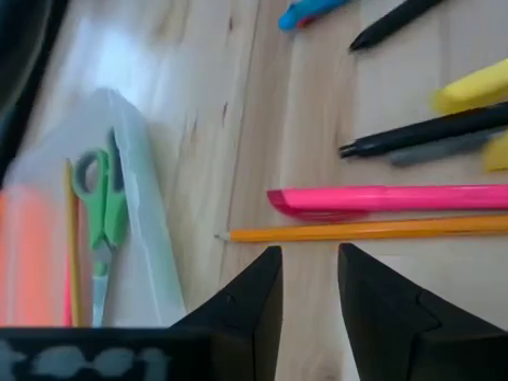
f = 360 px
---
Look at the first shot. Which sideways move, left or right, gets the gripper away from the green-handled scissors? right
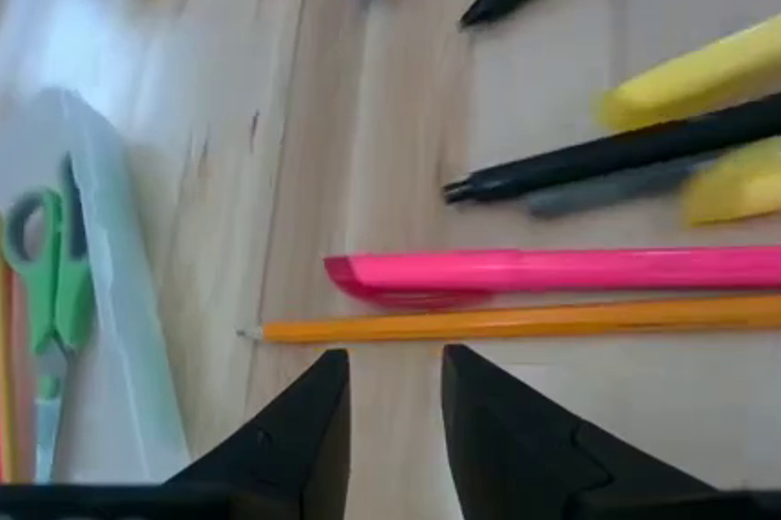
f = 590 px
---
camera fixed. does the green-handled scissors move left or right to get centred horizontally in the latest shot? right
